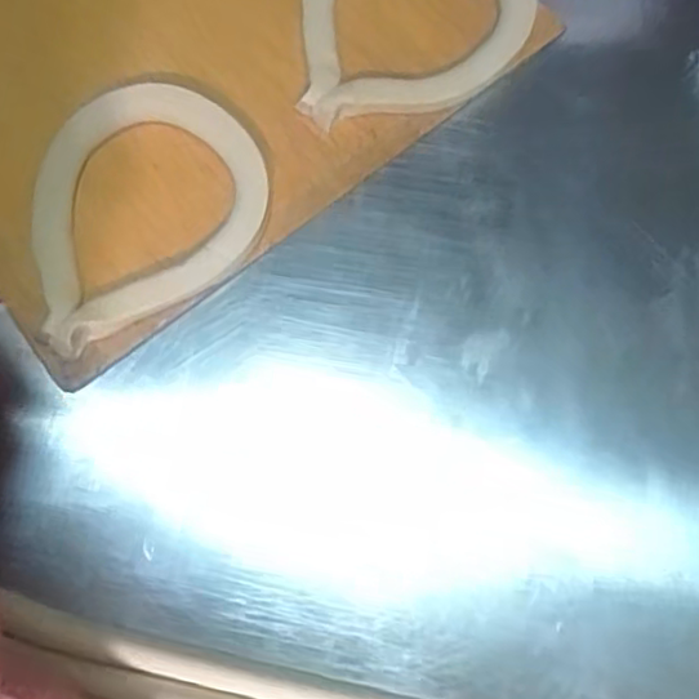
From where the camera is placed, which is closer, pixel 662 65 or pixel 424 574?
pixel 424 574

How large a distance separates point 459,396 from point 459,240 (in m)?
0.095

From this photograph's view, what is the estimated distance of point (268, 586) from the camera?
45.4cm

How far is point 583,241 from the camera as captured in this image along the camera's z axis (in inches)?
20.15

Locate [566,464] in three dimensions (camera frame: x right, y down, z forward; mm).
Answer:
(114, 59, 480)

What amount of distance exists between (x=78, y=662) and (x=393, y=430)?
0.672ft

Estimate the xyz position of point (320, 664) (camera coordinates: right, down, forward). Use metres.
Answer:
(-0.019, 0.156, 0.437)

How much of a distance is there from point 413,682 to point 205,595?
113 mm

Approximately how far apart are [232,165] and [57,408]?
0.181m

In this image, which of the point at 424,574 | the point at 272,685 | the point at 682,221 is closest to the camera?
the point at 272,685

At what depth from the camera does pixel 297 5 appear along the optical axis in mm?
538

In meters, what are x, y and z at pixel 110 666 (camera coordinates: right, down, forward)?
(-0.120, 0.154, 0.409)

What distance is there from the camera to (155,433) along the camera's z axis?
0.468 metres

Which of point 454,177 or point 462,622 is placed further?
point 454,177

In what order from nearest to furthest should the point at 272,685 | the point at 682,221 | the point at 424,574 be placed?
the point at 272,685, the point at 424,574, the point at 682,221

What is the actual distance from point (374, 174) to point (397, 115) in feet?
0.141

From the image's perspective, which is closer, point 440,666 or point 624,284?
point 440,666

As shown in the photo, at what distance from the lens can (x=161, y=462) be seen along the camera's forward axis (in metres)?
0.467

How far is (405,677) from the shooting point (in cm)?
44.3

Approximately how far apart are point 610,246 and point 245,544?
10.90 inches

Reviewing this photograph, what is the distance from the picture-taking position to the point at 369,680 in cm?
44.0

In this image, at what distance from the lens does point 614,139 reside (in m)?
0.531

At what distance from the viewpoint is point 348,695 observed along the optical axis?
0.423m
